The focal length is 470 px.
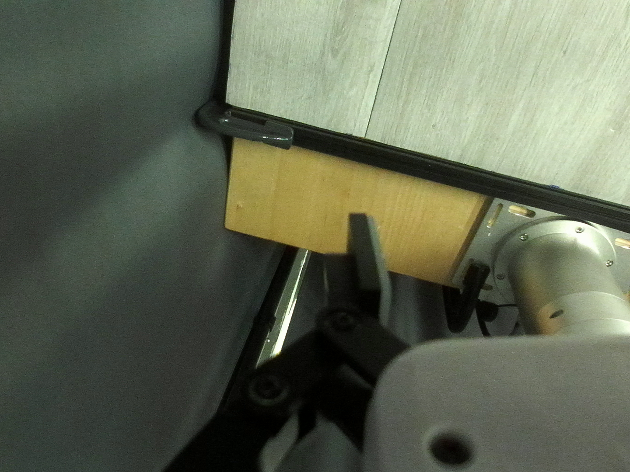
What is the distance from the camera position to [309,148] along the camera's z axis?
1.656 feet

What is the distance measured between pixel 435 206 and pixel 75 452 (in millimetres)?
411

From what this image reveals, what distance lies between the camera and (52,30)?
0.28 m

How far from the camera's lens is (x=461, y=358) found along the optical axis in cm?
7.8

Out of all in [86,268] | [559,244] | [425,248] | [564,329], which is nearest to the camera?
[86,268]

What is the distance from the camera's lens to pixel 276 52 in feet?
1.56

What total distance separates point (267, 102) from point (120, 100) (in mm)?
182

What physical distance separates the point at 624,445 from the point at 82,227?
33.6 cm

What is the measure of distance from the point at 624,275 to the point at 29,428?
0.59 metres

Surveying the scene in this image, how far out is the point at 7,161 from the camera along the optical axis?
0.26 meters

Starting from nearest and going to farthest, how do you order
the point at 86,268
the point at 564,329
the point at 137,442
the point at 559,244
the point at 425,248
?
the point at 86,268 → the point at 564,329 → the point at 137,442 → the point at 559,244 → the point at 425,248

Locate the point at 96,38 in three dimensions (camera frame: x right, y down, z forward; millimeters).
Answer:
(-148, -135, 320)

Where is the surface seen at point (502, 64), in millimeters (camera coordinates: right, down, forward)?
(179, -163, 447)

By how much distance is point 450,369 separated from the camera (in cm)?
7.6

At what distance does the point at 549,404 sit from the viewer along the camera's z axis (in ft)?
0.23

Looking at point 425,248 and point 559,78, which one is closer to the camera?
point 559,78

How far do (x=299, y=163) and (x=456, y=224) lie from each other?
0.19 meters

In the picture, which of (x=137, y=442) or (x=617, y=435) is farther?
(x=137, y=442)

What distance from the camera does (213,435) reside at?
90 millimetres

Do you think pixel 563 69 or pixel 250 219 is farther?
pixel 250 219

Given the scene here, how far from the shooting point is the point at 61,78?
0.960ft

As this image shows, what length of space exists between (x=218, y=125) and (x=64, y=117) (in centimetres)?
20.2

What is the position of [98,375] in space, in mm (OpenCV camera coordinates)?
(-167, 108, 365)
